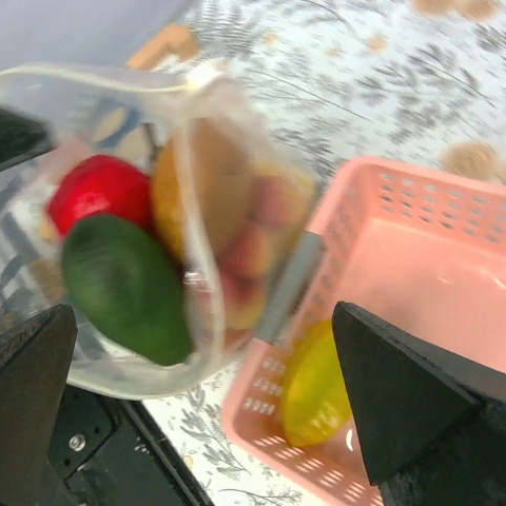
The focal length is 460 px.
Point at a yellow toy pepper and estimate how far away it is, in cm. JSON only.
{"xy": [314, 405], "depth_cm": 29.9}
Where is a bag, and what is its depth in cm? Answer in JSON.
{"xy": [156, 211], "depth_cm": 25.5}
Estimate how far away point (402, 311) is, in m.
0.343
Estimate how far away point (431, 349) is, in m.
0.101
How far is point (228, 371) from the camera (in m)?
0.383
